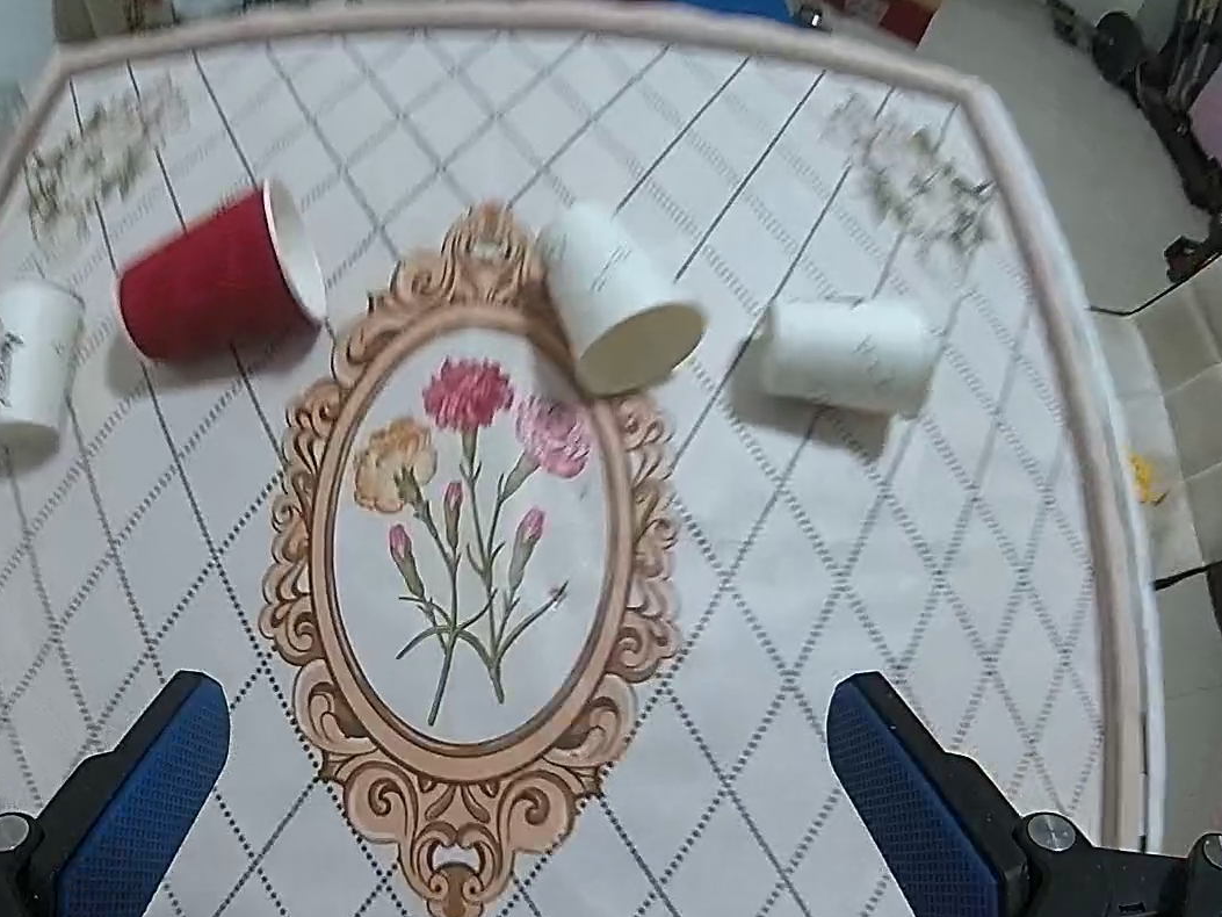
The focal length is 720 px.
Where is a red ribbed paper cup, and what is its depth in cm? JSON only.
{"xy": [240, 273], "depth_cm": 33.9}
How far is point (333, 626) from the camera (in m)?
0.352
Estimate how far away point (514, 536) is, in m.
0.370
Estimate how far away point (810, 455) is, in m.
0.389
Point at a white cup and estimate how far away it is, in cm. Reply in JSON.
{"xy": [627, 320], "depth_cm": 33.8}
